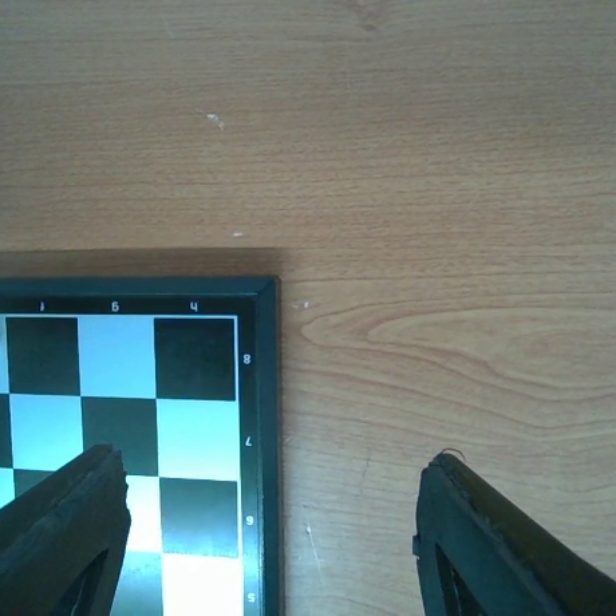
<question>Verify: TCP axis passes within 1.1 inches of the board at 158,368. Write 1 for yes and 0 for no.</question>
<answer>0</answer>
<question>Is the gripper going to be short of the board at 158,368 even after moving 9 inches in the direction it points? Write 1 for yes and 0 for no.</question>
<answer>0</answer>
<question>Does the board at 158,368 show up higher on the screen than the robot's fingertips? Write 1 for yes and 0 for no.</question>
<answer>1</answer>
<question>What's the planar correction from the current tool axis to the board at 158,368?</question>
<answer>left 1.8 inches, down 1.7 inches</answer>
